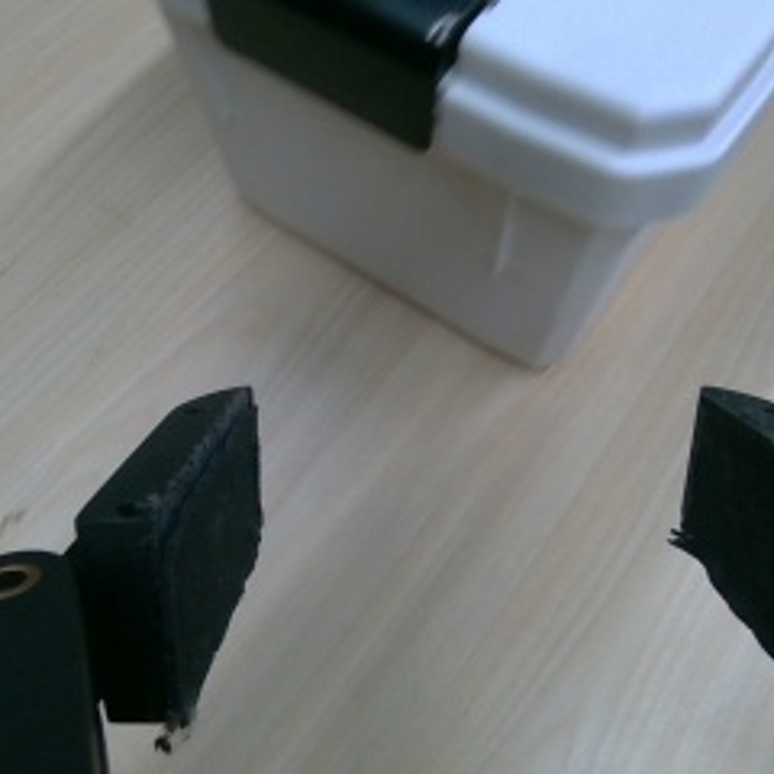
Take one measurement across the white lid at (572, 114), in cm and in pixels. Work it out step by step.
Physical span ≈ 6.5 cm
Edges: (440, 114), (756, 114)
Span in the image = 756 − 440 = 316 px
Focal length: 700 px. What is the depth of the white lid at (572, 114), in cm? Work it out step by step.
Depth = focal length × physical span / span in the image = 700 × 6.5 / 316 = 14.4 cm
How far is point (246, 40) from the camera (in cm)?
16.8
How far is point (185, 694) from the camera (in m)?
0.07
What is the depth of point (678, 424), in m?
0.26
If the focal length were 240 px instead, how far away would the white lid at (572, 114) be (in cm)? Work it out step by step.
Depth = focal length × physical span / span in the image = 240 × 6.5 / 316 = 4.9 cm
